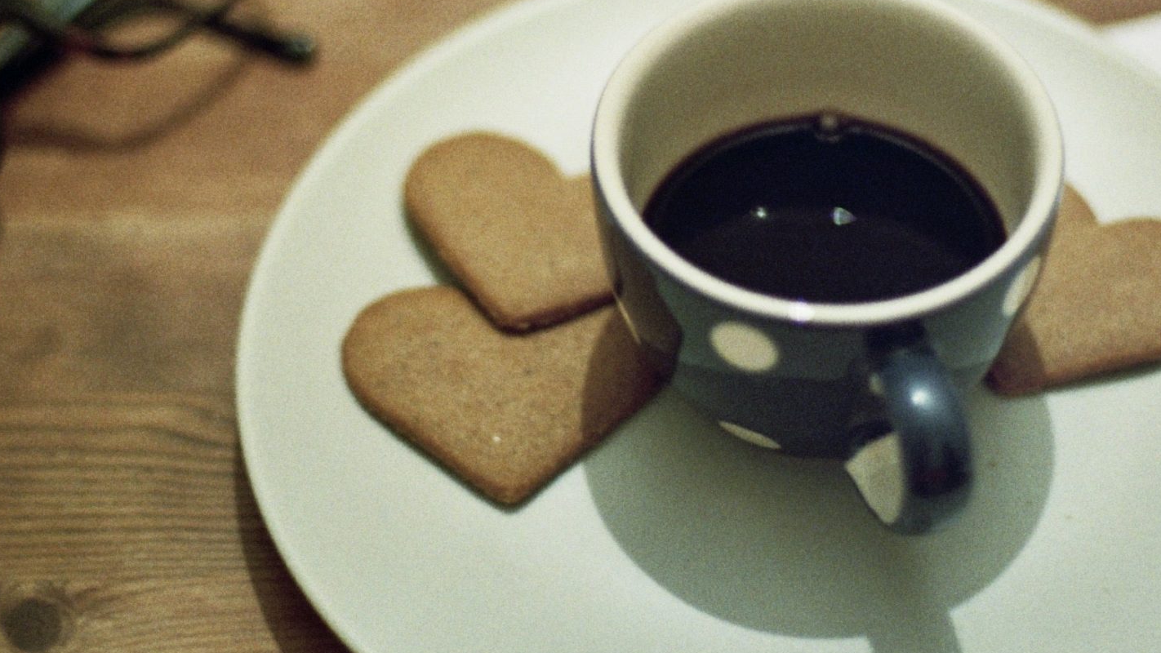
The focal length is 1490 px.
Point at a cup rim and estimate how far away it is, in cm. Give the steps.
Position in the image: (803, 309)
Opposite edges: (590, 138), (1058, 184)
Size in the image = √((1058 - 590)² + (184 - 138)²) = 470 px
Actual size ≈ 6.7 cm
Distance = focal length × actual size / size in the image = 1490 × 6.7 / 470 = 21.2 cm
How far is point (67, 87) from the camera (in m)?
0.32
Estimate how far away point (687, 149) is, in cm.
24.9
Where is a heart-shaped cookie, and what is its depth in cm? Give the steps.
Position in the image: (494, 384)
Opposite edges: (344, 359), (636, 409)
Size in the image = √((636 - 344)² + (409 - 359)²) = 296 px
Actual size ≈ 4.8 cm
Distance = focal length × actual size / size in the image = 1490 × 4.8 / 296 = 24.2 cm
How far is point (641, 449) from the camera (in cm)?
24.0
